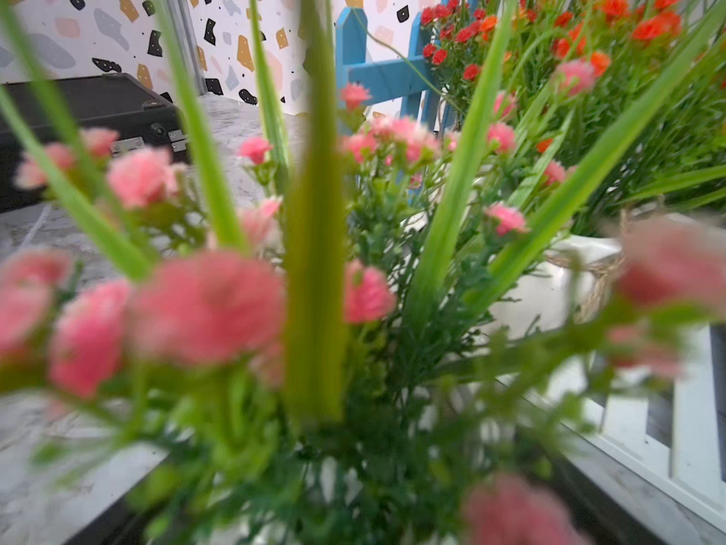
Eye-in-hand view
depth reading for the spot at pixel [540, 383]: 2.9 inches
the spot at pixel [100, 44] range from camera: 20.2 inches
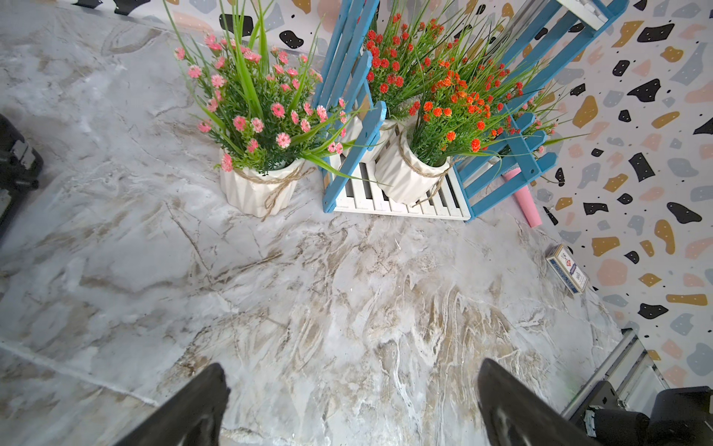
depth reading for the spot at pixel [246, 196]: 11.0 inches
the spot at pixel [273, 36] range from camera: 18.7 inches
